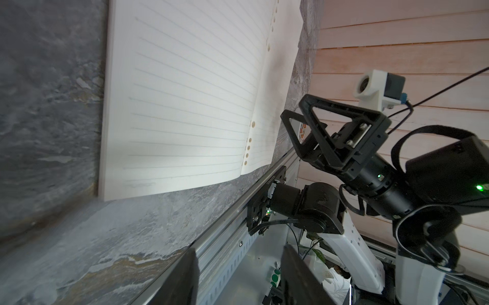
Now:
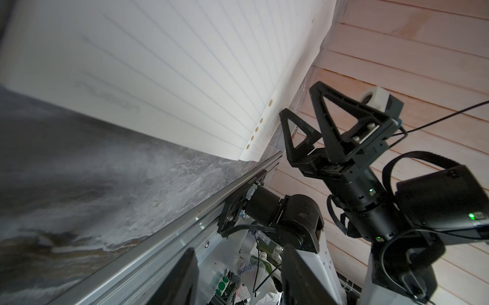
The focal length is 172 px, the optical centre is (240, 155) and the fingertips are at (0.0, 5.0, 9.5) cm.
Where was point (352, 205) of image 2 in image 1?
[364, 191]
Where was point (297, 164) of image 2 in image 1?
[306, 160]
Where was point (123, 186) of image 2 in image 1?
[161, 220]
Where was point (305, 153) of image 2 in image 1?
[312, 147]
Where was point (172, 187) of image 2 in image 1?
[193, 211]
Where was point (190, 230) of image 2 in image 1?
[221, 235]
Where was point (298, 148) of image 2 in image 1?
[305, 142]
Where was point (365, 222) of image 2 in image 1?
[381, 203]
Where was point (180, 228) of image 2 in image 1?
[211, 236]
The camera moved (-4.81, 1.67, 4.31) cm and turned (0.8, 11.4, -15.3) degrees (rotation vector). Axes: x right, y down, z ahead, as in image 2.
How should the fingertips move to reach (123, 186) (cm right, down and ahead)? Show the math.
Match in image 1: (161, 220)
Lens distortion: small, but non-square pixels can throw off triangulation
Estimated depth ≈ 8.9 cm
Right of the camera = (x - centre x) × depth / focal length = (123 - 240) × 8.9 / 172 = -6.1 cm
Down from the camera = (y - centre y) × depth / focal length = (186 - 155) × 8.9 / 172 = 1.6 cm
From the fingertips = (right, down, depth) - fingertips = (-6.1, 1.6, 8.9) - (0.0, 5.0, 9.5) = (-6.1, -3.4, -0.6) cm
Between the fingers? no
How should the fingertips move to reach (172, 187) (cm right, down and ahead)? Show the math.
Match in image 1: (193, 211)
Lens distortion: small, but non-square pixels can throw off triangulation
Estimated depth ≈ 12.7 cm
Right of the camera ≈ -5.0 cm
Down from the camera ≈ 2.2 cm
From the fingertips = (right, down, depth) - fingertips = (-5.0, 2.2, 12.7) - (0.0, 5.0, 9.5) = (-5.0, -2.8, 3.2) cm
Between the fingers? no
